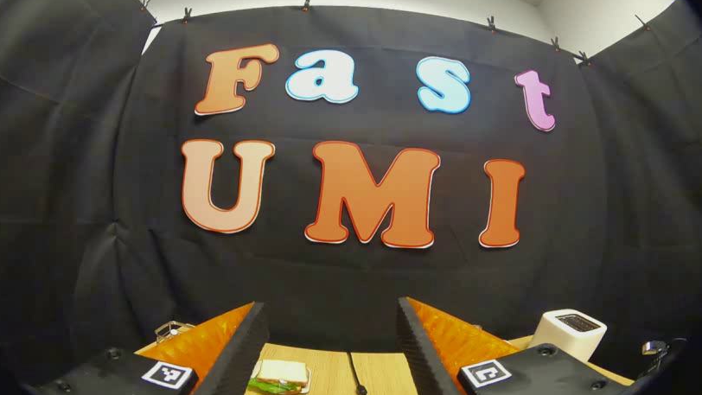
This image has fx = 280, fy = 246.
Prompt: Tell me the distance between the camera and pixel [489, 316].
Response: approx. 68.5 centimetres

Prompt: In this picture, how far from the camera is pixel [192, 32]?
Response: approx. 87.2 centimetres

Prompt: Estimate the distance between the camera and pixel [164, 68].
Response: approx. 78.3 centimetres

Prompt: camera to pixel [123, 173] distance pls
Response: approx. 65.2 centimetres

Prompt: Estimate how far from the lens pixel [223, 260] is.
Response: approx. 70.8 centimetres

Prompt: How much distance separates the camera from pixel [338, 215]?
Response: approx. 70.7 centimetres

Prompt: What's the depth of pixel [392, 113] in this frame?
Response: approx. 75.2 centimetres

